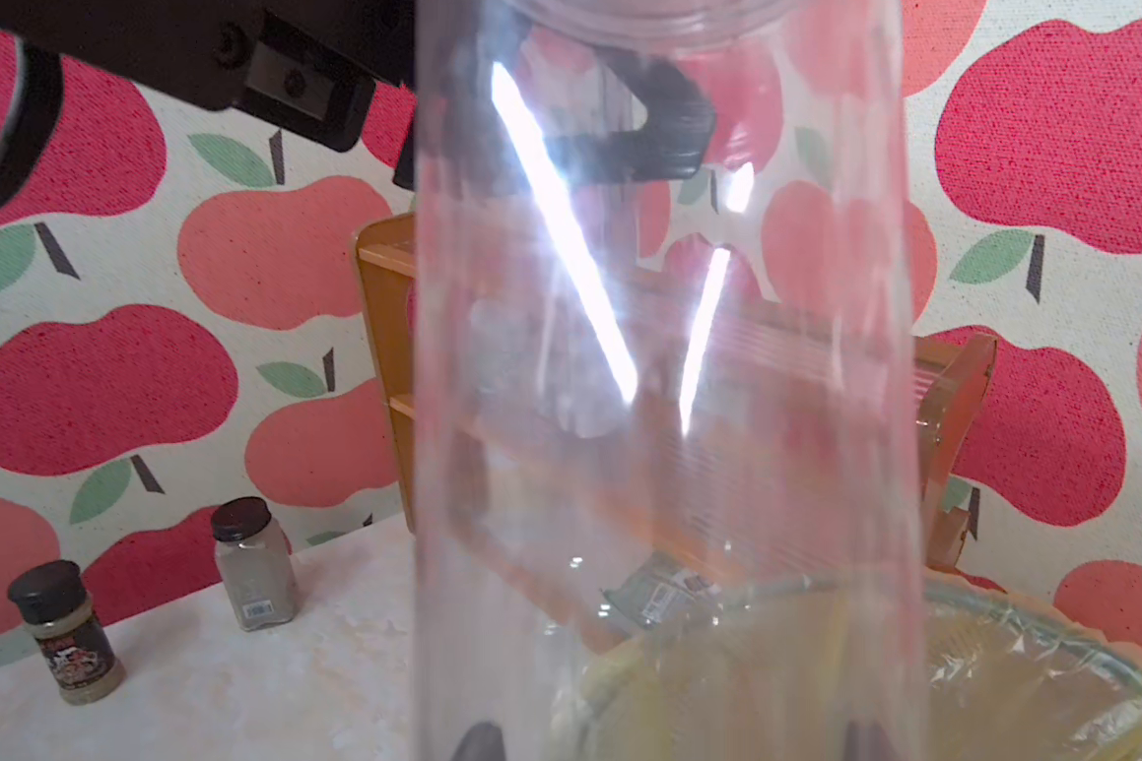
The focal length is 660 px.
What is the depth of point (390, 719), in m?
0.52
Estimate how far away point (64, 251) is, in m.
0.53
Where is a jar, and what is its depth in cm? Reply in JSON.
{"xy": [249, 539], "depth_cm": 55.7}
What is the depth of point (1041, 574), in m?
0.54
